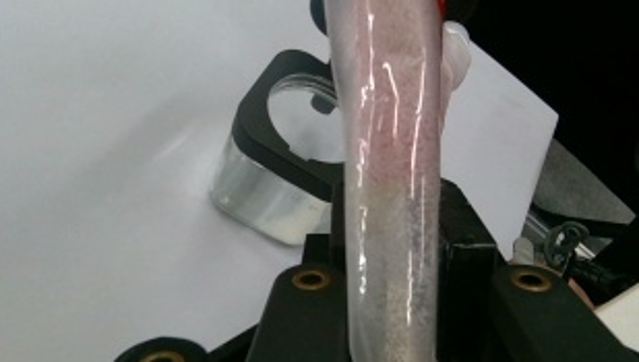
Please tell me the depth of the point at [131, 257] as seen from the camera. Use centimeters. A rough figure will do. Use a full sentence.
The camera is separated from the point at [131, 257] by 25 centimeters.
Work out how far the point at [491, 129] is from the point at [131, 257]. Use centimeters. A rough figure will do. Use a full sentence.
The Euclidean distance from the point at [491, 129] to the point at [131, 257] measures 33 centimeters.
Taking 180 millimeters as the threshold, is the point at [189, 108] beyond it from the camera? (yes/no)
Yes
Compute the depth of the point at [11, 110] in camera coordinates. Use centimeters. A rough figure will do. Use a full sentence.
Looking through the camera, the point at [11, 110] is about 26 centimeters away.
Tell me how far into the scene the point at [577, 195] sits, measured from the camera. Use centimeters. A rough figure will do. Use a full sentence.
Measured from the camera, the point at [577, 195] is 138 centimeters away.
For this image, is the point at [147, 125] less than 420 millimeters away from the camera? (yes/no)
Yes
